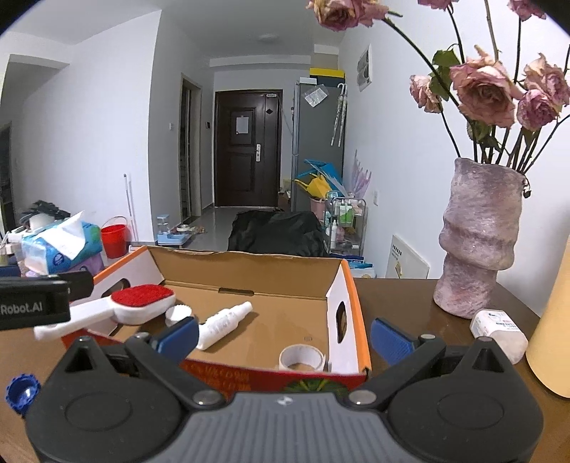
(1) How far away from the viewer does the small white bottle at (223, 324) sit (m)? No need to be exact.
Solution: 0.3 m
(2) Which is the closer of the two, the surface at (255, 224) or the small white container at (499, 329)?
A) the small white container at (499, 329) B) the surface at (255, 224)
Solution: A) the small white container at (499, 329)
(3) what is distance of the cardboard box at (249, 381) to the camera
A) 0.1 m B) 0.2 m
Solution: B) 0.2 m
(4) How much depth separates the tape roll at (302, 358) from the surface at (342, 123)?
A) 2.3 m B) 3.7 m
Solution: A) 2.3 m
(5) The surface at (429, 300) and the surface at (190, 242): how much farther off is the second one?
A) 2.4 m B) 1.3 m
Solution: A) 2.4 m
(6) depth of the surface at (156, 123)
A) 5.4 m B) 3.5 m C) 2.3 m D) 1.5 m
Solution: C) 2.3 m
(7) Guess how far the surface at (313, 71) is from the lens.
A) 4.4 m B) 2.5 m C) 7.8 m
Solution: B) 2.5 m
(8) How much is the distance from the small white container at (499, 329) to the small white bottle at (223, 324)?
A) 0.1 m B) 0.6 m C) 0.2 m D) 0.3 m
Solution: D) 0.3 m
